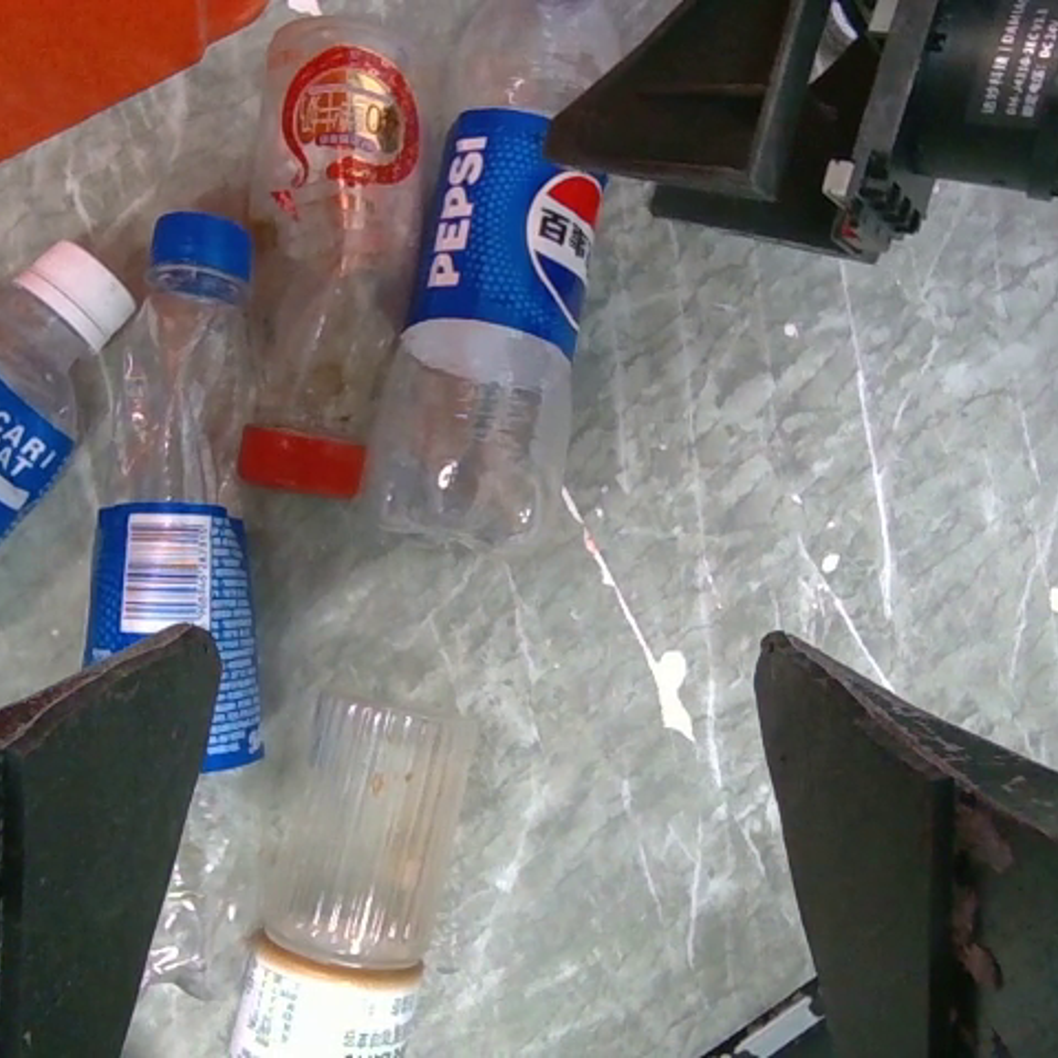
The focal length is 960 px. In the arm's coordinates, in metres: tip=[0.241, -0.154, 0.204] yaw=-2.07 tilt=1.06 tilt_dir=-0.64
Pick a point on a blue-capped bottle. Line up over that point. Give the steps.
Blue-capped bottle: at (170, 578)
Going straight down, the gripper lands at: (378, 669)
Error right in the image ~ -0.063 m
Error up in the image ~ 0.022 m
Image right, in the arm's axes = (cos(yaw), sin(yaw)) = (cos(-2.07), sin(-2.07)) = (-0.479, -0.878)
Image up, in the arm's axes = (-sin(yaw), cos(yaw)) = (0.878, -0.479)
Move = error right * image right + error up * image up = -0.063 * (-0.479, -0.878) + 0.022 * (0.878, -0.479) = (0.049, 0.045) m
New position = tip + move = (0.241, -0.154) + (0.049, 0.045) = (0.290, -0.109) m
Length of the move = sqrt(0.049**2 + 0.045**2) = 0.067 m
Lined up already (within 0.02 m)? 0.067 >= 0.02, so no
